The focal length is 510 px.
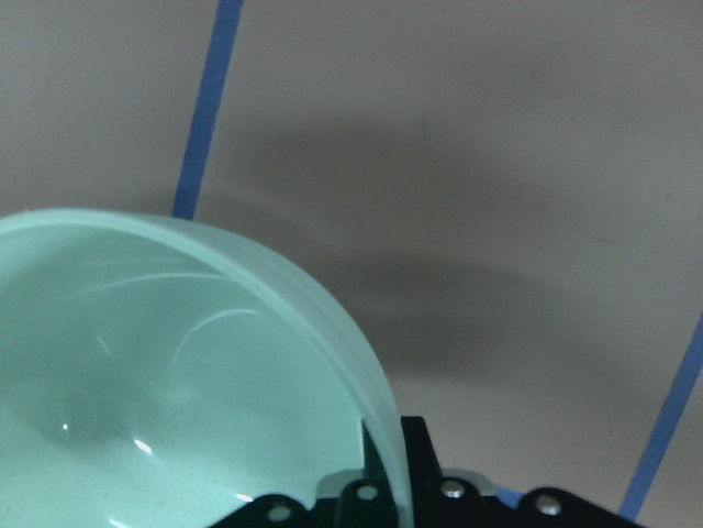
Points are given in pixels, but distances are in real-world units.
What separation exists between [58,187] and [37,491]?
12.2cm

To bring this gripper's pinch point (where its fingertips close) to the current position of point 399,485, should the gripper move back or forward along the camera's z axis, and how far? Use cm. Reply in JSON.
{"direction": "back", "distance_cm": 4.3}

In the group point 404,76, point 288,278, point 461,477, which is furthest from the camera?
point 404,76

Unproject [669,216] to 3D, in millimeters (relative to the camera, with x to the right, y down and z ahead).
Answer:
(133, -21, 214)

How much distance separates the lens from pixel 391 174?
21.5cm

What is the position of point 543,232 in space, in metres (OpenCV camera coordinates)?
(0.080, -0.014, 0.217)

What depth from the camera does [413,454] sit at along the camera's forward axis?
13.3cm

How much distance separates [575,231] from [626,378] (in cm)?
7.1

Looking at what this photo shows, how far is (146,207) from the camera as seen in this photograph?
220mm

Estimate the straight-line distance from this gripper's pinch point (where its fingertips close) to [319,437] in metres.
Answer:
0.034

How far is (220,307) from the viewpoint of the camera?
18.5 centimetres

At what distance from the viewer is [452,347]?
227 millimetres

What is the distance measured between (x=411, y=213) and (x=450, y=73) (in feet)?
0.194

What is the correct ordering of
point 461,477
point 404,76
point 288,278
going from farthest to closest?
point 404,76 > point 288,278 > point 461,477

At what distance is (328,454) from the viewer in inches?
7.10

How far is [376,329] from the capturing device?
22.6 cm

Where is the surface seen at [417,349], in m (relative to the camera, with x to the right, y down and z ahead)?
(0.028, 0.037, 0.227)

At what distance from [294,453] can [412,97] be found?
5.79 inches

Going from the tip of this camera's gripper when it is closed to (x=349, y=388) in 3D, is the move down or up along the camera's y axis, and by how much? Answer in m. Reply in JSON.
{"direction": "up", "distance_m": 0.022}

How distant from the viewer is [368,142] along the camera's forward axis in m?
0.213

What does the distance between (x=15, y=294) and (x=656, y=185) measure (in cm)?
23.7

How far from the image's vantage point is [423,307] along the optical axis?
224mm

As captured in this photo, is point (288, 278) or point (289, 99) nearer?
point (288, 278)

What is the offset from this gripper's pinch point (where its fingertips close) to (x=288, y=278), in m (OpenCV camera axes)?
(-0.034, -0.053, 0.010)

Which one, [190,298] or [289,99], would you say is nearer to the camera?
[190,298]

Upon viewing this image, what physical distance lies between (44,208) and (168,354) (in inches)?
3.69

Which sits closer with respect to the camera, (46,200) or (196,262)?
(196,262)
